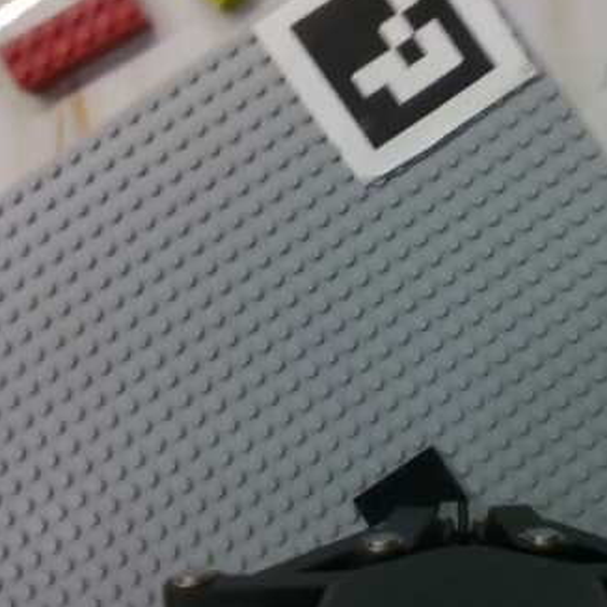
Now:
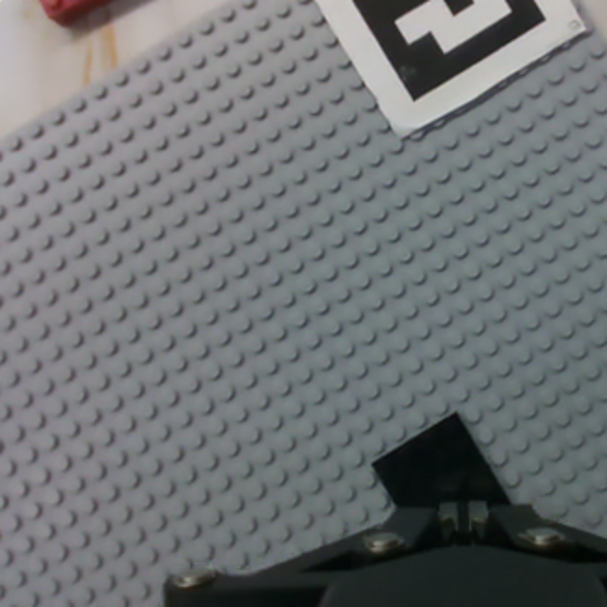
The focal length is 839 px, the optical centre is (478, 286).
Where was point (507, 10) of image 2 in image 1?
[459, 59]
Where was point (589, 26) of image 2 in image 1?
[539, 70]
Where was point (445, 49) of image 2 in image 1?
[401, 100]
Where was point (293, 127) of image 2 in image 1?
[260, 181]
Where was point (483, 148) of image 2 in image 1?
[444, 191]
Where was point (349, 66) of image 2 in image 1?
[310, 120]
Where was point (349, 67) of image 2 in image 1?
[310, 122]
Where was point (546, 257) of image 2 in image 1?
[511, 293]
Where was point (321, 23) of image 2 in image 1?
[280, 81]
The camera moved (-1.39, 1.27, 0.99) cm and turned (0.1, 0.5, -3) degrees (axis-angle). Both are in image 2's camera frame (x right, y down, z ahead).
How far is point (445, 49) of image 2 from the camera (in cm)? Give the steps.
Match in image 1: (401, 100)
Lens distortion: small
With the camera's turn undone = (401, 100) rotated by (-0.1, -0.5, 3) degrees = (403, 97)
Shift in y = 97 - 49 = 48 px
Pixels from centre = 97 - 286 = -189 px
Depth = (focal length · move down - pixels from centre · move ahead) / shift = (839 · 1.27 - (-189) · 0.99) / 48 = (1065.53 - (-187.11)) / 48 = 1252.64 / 48 = 26.1 cm
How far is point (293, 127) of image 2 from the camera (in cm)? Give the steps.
Match in image 1: (260, 181)
Lens distortion: small
With the camera's turn undone = (260, 181) rotated by (-0.1, -0.5, 3) degrees = (258, 171)
Shift in y = 171 - 127 = 44 px
Pixels from centre = 171 - 286 = -115 px
Depth = (focal length · move down - pixels from centre · move ahead) / shift = (839 · 1.27 - (-115) · 0.99) / 44 = (1065.53 - (-113.85)) / 44 = 1179.38 / 44 = 26.8 cm
